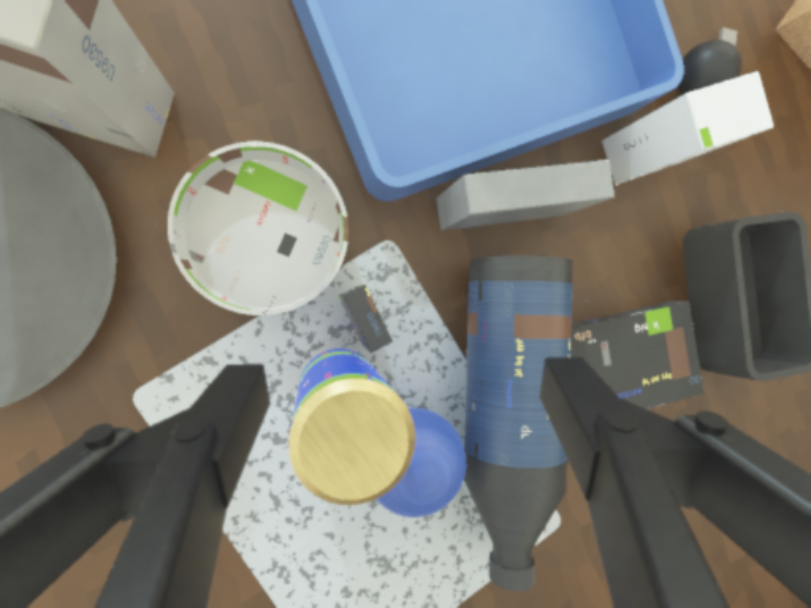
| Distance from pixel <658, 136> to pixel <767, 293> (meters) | 0.174 meters |
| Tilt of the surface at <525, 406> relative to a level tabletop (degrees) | 15° |
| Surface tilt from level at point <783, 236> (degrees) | 90° |
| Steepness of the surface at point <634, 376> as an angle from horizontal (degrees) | 0° |
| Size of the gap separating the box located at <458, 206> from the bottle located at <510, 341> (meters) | 0.025 meters |
